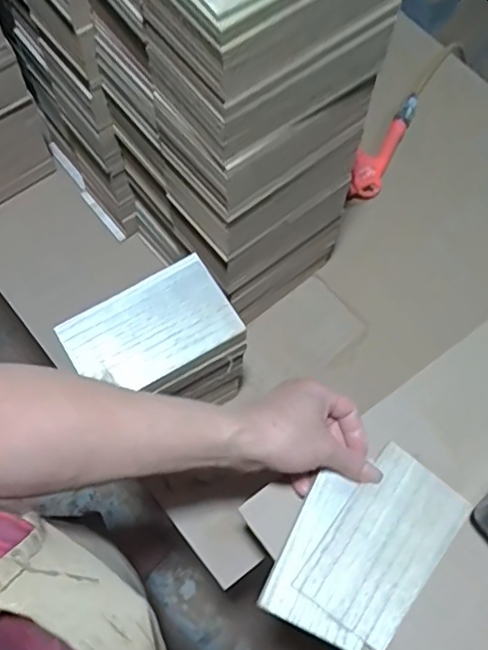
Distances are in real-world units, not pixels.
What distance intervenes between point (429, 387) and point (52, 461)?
1.234 feet

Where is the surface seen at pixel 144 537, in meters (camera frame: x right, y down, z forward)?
(-0.225, 0.483, 1.271)

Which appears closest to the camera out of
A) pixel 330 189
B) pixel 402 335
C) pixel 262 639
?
pixel 330 189

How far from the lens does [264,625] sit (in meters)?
1.244

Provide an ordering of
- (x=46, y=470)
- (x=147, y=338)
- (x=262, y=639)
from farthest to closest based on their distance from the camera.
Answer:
1. (x=262, y=639)
2. (x=147, y=338)
3. (x=46, y=470)

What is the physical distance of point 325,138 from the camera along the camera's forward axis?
0.563m

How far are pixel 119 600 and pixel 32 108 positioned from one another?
2.189 feet

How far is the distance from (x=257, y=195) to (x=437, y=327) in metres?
0.324

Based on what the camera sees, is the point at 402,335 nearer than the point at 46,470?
No

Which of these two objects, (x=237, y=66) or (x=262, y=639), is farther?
(x=262, y=639)

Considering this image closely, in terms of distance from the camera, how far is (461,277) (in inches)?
30.45

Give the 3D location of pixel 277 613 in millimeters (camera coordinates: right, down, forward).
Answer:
(29, 248, 479)

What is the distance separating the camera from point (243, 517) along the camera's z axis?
0.655 metres

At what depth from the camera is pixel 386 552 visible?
0.510 metres

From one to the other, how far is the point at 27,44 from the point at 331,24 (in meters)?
0.491

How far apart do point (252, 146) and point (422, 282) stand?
1.245 ft

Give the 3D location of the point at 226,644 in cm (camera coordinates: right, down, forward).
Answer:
(-3.8, 71.5, 122.9)

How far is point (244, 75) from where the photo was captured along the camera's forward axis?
17.02 inches

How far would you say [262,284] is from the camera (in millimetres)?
713

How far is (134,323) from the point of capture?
1.903 feet

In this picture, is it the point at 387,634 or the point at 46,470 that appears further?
the point at 387,634

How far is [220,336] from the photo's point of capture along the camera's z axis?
0.575 m

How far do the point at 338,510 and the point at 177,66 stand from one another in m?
0.377
